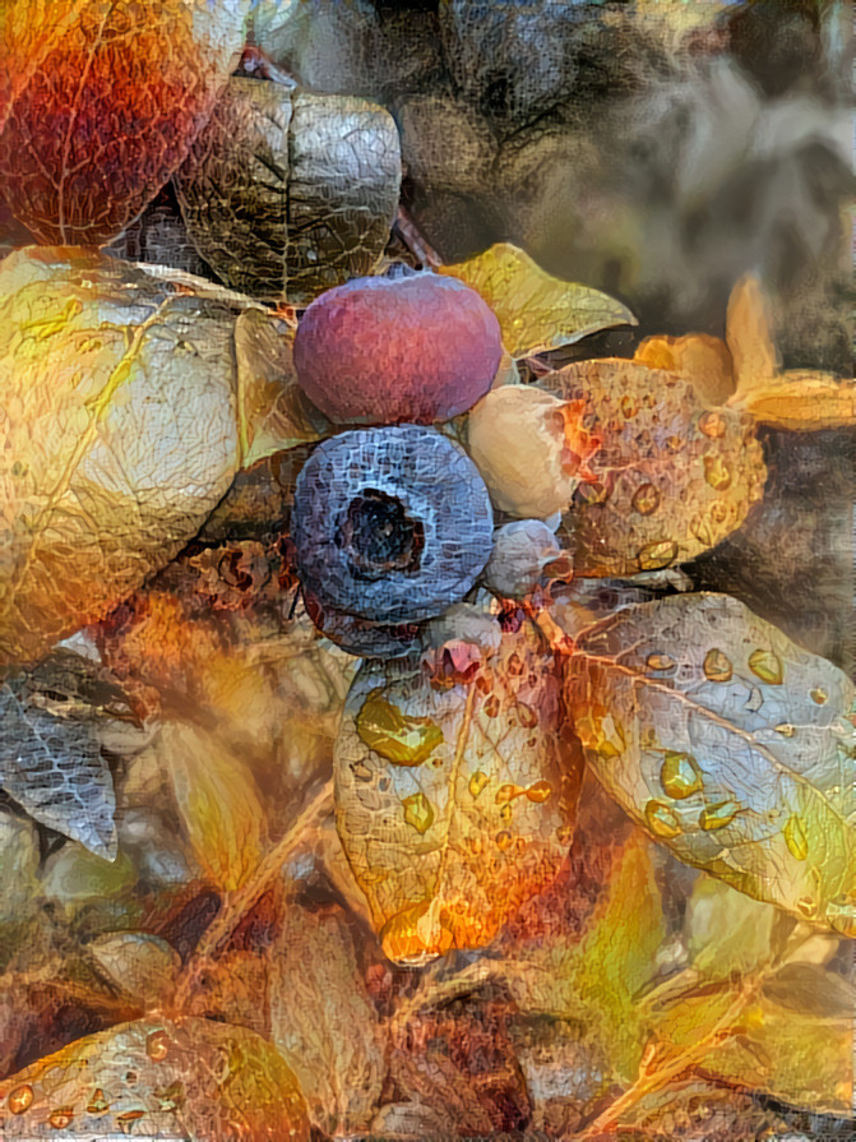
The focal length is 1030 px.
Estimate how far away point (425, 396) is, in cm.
6.7
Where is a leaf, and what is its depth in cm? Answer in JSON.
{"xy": [453, 796], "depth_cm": 7.1}
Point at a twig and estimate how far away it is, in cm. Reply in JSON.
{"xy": [248, 896], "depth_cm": 7.7}
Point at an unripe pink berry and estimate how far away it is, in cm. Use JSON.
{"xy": [397, 350], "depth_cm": 6.6}
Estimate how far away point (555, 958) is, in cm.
7.7
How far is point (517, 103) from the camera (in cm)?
7.5
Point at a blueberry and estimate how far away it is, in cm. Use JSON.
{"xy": [389, 525], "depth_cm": 6.4}
